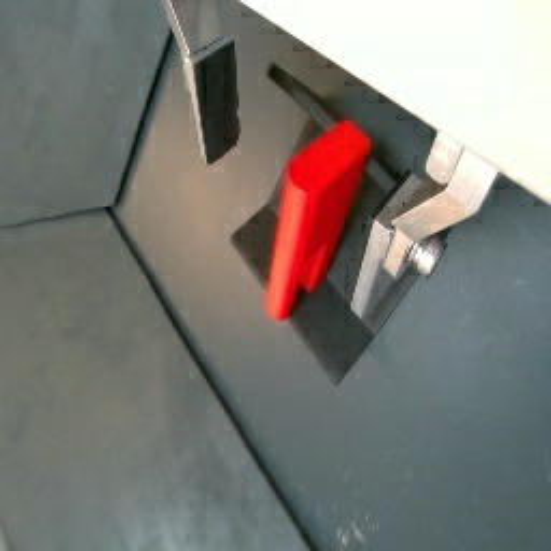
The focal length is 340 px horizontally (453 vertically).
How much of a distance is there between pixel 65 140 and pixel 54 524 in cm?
28.9

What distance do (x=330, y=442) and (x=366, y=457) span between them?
0.102ft

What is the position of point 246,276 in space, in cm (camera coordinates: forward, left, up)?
(31.3, 2.1, -0.1)

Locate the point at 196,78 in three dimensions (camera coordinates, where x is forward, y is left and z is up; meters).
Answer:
(0.139, 0.030, 0.061)

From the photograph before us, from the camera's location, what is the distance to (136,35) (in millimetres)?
327

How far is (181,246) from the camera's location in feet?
1.165

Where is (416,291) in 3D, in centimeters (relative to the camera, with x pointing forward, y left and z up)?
(23.6, -10.4, -0.9)

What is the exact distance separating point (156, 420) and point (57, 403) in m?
0.103

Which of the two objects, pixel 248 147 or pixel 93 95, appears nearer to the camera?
pixel 248 147

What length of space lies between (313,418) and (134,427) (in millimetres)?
174

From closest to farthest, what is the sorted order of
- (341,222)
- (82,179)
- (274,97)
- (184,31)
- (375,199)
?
1. (184,31)
2. (341,222)
3. (375,199)
4. (274,97)
5. (82,179)

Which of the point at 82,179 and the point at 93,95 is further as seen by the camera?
the point at 82,179

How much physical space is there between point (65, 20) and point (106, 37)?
0.122ft

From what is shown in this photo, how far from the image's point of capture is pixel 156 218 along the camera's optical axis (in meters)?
0.373

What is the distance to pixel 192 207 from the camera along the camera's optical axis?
34.2 centimetres

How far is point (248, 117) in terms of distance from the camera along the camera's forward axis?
11.66 inches

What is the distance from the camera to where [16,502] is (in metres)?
0.307

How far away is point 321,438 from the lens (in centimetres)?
28.7

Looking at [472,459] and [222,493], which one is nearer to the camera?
[472,459]

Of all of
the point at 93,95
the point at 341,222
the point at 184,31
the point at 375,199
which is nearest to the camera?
the point at 184,31

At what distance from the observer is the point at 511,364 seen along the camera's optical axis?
210 millimetres

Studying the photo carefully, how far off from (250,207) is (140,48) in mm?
169

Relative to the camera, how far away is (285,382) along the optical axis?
0.302 metres
